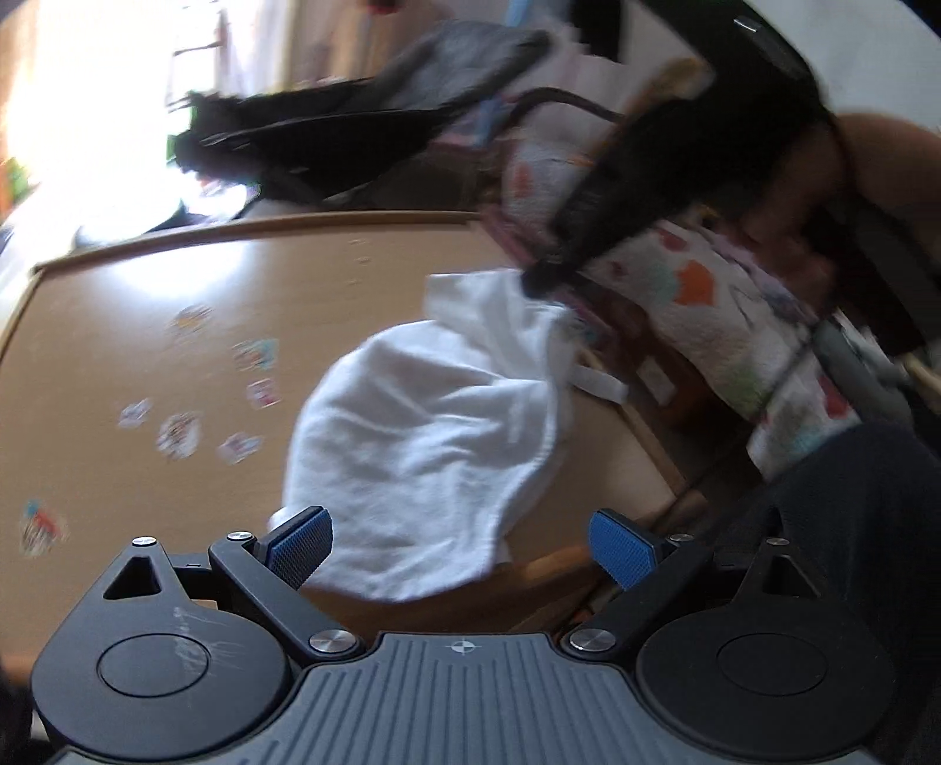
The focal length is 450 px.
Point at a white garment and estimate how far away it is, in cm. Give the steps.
Location: (426, 439)
Edges: (326, 374), (535, 501)
Size in pixels = sqrt((535 - 326)**2 + (501 - 374)**2) = 245 px
Physical size ~ 13.7 cm
Distance from the camera = focal length * physical size / size in pixels = 450 * 13.7 / 245 = 25.2 cm
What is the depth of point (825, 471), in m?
0.25
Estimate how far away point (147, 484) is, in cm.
18.1
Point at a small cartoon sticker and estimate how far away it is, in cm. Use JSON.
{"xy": [177, 439], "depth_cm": 20.3}
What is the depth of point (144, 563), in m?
0.08
